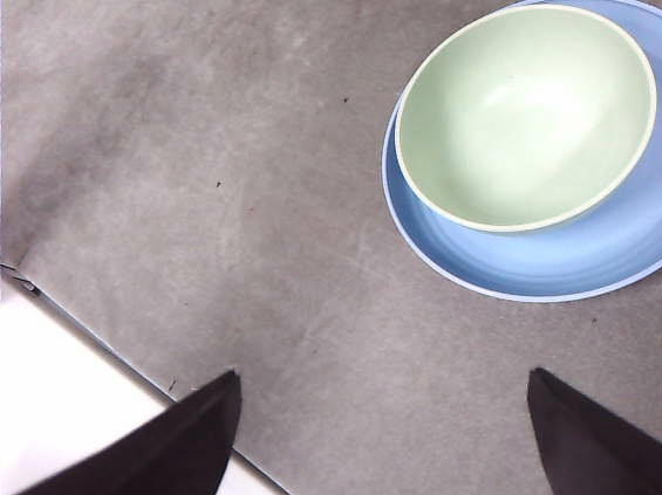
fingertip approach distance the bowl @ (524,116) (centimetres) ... 25.8
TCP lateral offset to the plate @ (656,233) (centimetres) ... right 14.9
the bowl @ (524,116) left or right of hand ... right
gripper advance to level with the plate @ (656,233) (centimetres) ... 17.3
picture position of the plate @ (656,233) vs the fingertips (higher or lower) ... higher
